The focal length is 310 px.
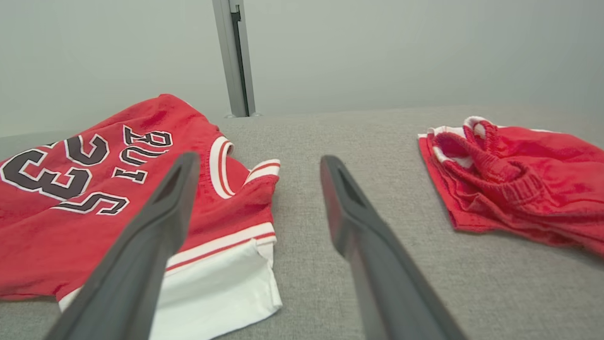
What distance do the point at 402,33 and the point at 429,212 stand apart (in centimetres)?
53.2

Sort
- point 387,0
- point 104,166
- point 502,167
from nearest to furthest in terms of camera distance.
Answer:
point 502,167 → point 104,166 → point 387,0

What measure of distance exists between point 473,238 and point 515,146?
11.7 cm

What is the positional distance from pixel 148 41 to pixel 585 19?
94.7 centimetres

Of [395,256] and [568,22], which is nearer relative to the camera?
[395,256]

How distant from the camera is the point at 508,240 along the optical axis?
25.4 centimetres

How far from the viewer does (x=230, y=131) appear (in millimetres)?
429

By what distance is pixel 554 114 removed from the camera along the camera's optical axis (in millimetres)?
449

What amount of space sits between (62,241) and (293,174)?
0.22 meters

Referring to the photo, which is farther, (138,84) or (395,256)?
(138,84)

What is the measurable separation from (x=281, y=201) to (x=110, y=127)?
8.96 inches

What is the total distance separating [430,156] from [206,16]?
0.57m

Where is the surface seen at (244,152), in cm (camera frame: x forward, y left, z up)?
(37.0, 7.0, 2.1)

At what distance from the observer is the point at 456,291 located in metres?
0.22

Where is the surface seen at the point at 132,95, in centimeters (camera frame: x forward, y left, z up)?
(74.5, 43.9, 19.2)

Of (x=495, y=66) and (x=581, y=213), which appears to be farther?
(x=495, y=66)

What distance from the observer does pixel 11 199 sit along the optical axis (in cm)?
24.7

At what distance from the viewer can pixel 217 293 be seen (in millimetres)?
214

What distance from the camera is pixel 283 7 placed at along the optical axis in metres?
0.65

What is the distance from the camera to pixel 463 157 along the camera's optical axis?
1.065ft

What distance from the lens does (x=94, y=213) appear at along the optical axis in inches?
10.09

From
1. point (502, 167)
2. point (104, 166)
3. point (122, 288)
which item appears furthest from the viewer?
point (104, 166)

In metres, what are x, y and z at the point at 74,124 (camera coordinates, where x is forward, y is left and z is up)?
(0.783, 0.637, 0.126)
